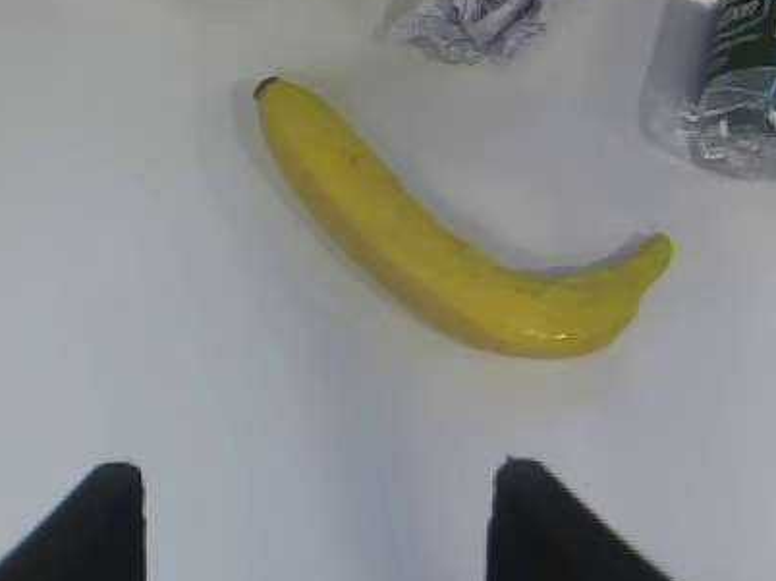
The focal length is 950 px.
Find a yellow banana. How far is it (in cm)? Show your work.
Position in the image: (444, 232)
Opposite edges: (278, 171), (633, 318)
Span in the image = √((633 - 278)² + (318 - 171)²) = 384 px
True span ≈ 16.3 cm
Depth = focal length · true span / span in the image = 950 · 16.3 / 384 = 40.3 cm
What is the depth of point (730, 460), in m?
0.427
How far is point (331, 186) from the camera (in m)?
0.392
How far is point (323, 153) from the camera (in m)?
0.394
